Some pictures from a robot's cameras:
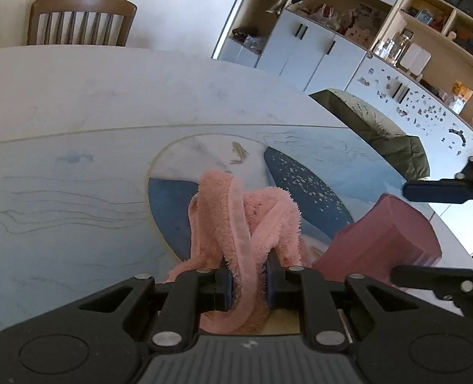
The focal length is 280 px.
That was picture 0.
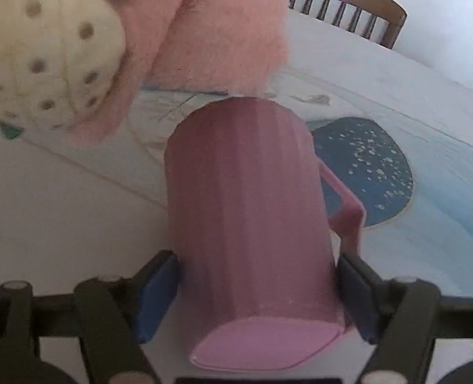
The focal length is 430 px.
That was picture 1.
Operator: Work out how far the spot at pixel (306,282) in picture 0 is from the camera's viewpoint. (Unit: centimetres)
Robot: Around 8.9cm.
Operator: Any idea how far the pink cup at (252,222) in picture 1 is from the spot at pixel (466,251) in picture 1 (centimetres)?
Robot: Around 17.9cm.
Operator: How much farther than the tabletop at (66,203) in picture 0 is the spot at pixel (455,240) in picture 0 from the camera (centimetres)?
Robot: Around 25.4cm.
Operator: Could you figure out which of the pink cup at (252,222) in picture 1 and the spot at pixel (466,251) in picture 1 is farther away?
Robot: The spot at pixel (466,251) in picture 1.
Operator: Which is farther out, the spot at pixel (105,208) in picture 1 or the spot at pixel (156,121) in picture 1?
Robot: The spot at pixel (156,121) in picture 1.
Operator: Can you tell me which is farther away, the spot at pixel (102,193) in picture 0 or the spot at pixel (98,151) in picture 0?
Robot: The spot at pixel (98,151) in picture 0.
